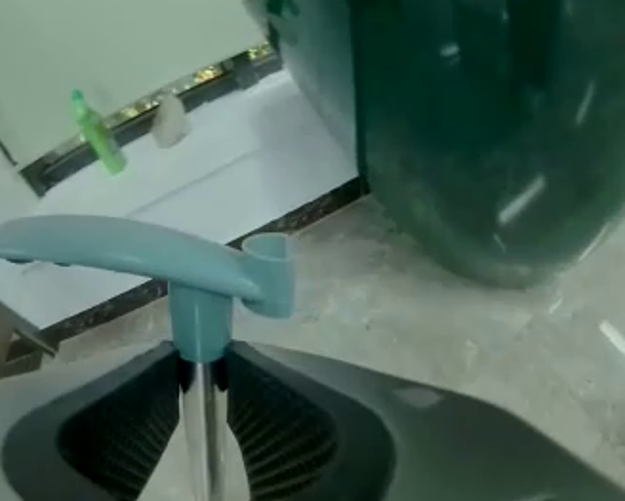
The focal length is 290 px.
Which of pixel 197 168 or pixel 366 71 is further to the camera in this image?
pixel 197 168

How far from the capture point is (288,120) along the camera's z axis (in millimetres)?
734

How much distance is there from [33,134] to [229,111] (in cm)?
58.3

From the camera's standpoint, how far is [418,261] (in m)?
0.848

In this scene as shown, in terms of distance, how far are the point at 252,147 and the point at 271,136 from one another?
2.38 inches

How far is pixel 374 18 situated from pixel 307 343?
676 millimetres

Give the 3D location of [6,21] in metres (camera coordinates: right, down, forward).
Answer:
(-0.693, -0.564, 0.299)

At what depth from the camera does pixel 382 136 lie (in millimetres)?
383

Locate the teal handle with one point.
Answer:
[105,246]

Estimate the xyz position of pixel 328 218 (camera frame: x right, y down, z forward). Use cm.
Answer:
(5.7, -10.9, 101.8)

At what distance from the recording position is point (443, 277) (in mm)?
804

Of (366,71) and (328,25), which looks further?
(366,71)

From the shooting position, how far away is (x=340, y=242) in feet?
3.076

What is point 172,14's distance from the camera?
1.776 feet

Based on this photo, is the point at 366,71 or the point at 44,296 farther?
the point at 44,296

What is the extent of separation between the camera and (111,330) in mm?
805

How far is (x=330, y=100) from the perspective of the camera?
0.381 meters

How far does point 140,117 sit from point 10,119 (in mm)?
400
